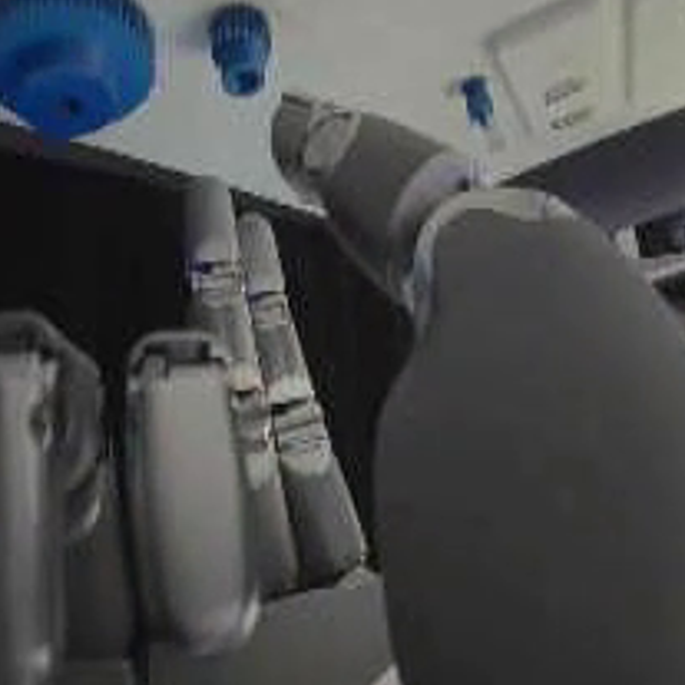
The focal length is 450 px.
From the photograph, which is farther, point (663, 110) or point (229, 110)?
point (663, 110)

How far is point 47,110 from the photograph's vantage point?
0.421ft

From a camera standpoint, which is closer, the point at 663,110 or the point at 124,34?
the point at 124,34

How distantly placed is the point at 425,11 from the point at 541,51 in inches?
2.47

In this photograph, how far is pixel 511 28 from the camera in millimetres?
165

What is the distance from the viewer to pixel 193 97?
0.17 metres

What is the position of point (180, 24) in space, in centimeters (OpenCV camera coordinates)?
(-5.8, -8.7, 13.4)

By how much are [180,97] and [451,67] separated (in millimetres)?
124

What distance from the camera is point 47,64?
0.368 feet

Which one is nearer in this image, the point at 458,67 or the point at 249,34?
the point at 249,34

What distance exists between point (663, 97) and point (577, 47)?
4.43 inches

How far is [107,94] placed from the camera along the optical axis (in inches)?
5.15

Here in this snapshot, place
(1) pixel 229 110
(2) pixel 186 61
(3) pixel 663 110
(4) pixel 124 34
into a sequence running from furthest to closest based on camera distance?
(3) pixel 663 110
(1) pixel 229 110
(2) pixel 186 61
(4) pixel 124 34

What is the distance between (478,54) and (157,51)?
139 millimetres

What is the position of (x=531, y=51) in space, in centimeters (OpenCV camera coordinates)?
(8.4, -10.6, 17.3)

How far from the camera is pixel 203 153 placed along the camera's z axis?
0.723 feet

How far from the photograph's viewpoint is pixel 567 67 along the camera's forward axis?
185mm

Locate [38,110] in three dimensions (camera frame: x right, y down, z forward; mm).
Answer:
(-107, -63, 127)

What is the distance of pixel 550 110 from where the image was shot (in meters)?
0.22

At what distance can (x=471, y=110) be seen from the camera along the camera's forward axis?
20.5 cm

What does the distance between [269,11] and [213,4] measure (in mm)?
20

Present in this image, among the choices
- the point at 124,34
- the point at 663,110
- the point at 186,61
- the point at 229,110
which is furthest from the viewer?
the point at 663,110

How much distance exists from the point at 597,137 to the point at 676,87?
0.222ft
